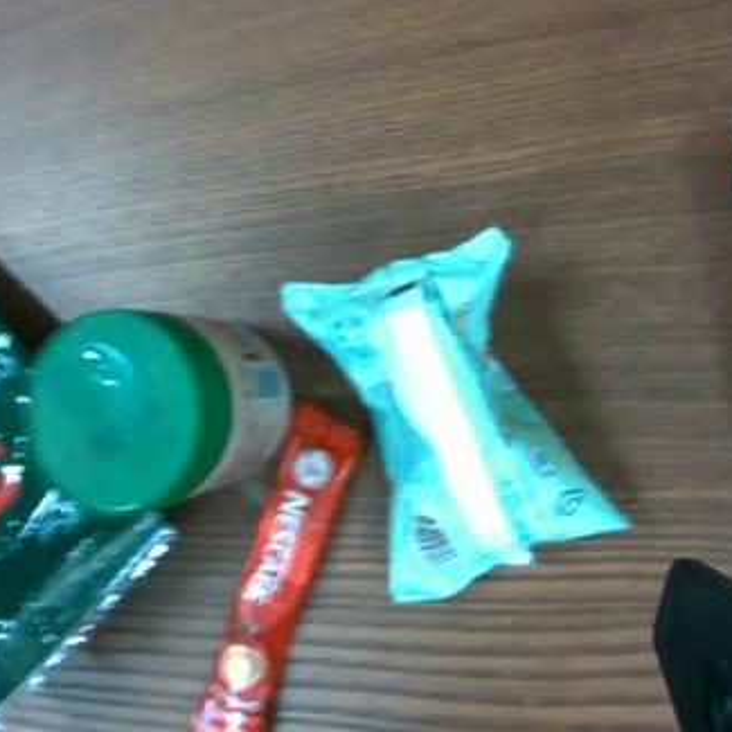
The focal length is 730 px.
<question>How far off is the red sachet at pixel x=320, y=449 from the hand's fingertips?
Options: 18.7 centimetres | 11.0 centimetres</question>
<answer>18.7 centimetres</answer>
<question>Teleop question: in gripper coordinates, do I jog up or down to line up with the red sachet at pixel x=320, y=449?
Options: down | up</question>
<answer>down</answer>
